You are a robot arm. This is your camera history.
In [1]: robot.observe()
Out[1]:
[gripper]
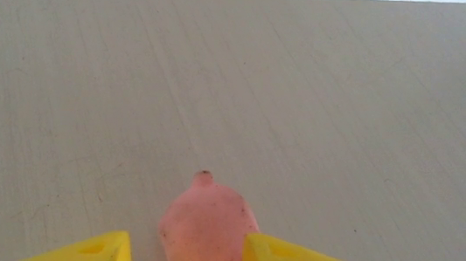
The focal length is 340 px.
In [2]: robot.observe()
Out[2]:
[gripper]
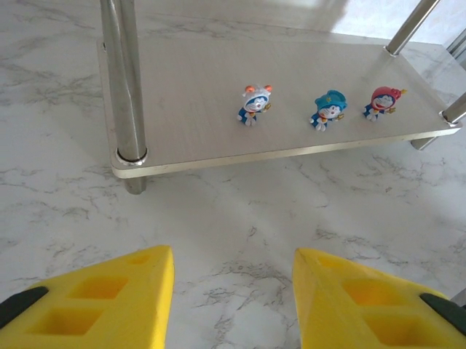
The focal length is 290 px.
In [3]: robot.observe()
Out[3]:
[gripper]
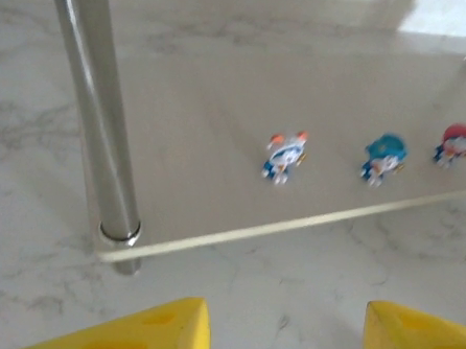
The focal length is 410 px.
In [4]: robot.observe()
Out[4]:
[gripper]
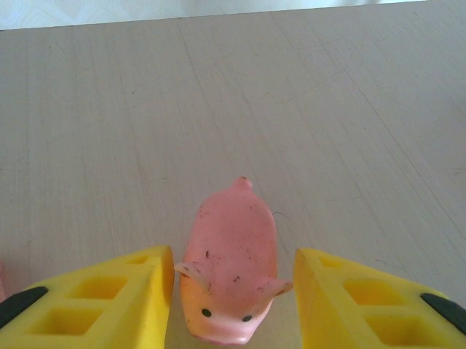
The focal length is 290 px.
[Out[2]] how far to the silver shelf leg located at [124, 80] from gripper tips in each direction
0.075 m to the left, then 0.033 m up, then 0.126 m forward.
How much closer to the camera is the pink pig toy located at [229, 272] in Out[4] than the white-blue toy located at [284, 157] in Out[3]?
0.251 m.
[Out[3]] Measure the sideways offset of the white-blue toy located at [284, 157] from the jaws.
0.005 m to the left.
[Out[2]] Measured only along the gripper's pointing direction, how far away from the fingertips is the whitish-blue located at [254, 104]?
About 0.229 m.
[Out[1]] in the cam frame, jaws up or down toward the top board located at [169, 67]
Up.
